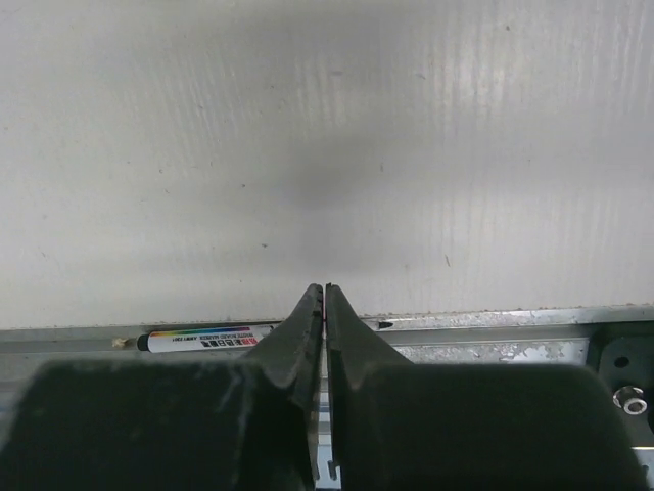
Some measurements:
how far away is the point at (472,335) from the camera in this shot
I need it in millimetres. Just the number.
196
Report the depth value at the point at (60,330). I need it in millimetres. Just the number.
224
From the camera, how far is the point at (164,207) in millimetres? Just the number.
184
How far do you reckon the point at (472,335) is from the point at (383,314) in millimetres? Just the number.
46
Can you measure the point at (566,299) to the point at (473,281) in millimetres? Just the number.
43
